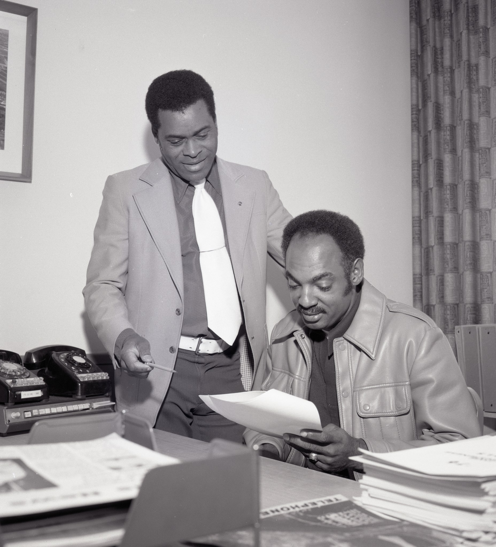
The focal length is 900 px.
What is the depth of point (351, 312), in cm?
210.1
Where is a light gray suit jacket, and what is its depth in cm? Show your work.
Pixel: (157, 267)
Edges: (115, 396), (240, 167)
Apparent size = √((240 − 115)² + (396 − 167)²) = 261 px
Physical size ≈ 66.7 cm
Depth = focal length × physical size / apparent size = 900 × 66.7 / 261 = 230.0 cm
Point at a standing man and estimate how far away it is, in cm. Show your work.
Pixel: (184, 267)
Edges: (179, 434), (190, 73)
Apparent size = √((190 − 179)² + (434 − 73)²) = 361 px
Physical size ≈ 91.7 cm
Depth = focal length × physical size / apparent size = 900 × 91.7 / 361 = 228.6 cm
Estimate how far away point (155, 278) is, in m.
2.263
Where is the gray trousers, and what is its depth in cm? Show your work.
Pixel: (195, 385)
Edges: (188, 436), (215, 353)
Apparent size = √((215 − 188)² + (436 − 353)²) = 87 px
Physical size ≈ 21.9 cm
Depth = focal length × physical size / apparent size = 900 × 21.9 / 87 = 226.6 cm
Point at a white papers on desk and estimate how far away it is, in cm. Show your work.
Pixel: (266, 411)
Edges: (200, 397), (319, 420)
Apparent size = √((319 − 200)² + (420 − 397)²) = 121 px
Physical size ≈ 23.1 cm
Depth = focal length × physical size / apparent size = 900 × 23.1 / 121 = 171.8 cm
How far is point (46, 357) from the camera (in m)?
2.298
